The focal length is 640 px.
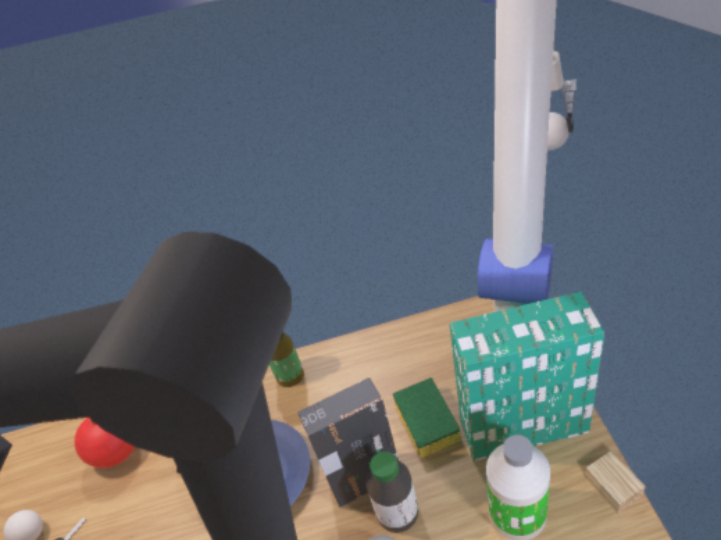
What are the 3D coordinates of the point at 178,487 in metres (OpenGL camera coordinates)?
(-0.240, -0.290, -0.867)

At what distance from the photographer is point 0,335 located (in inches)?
12.78

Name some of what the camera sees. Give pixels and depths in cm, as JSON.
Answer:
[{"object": "ball", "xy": [22, 528], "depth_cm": 82.4}, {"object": "box", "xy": [527, 372], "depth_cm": 70.0}, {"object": "block", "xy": [614, 482], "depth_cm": 73.6}, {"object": "bottle", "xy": [518, 489], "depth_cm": 65.8}]

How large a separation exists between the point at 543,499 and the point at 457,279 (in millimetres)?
1701

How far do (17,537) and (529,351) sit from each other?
0.669 m

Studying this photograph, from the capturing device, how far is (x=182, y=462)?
310mm

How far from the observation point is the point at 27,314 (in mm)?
2635

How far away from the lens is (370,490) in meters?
0.720

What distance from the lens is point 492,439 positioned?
30.87 inches

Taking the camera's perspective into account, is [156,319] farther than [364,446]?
No

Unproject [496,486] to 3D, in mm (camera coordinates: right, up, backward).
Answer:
(145, -231, -671)

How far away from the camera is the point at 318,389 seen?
0.940 meters

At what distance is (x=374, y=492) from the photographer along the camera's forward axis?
2.343 feet

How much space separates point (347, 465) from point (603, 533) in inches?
12.05

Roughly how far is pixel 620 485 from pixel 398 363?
1.146ft

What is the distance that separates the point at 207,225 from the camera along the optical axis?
2.853 meters
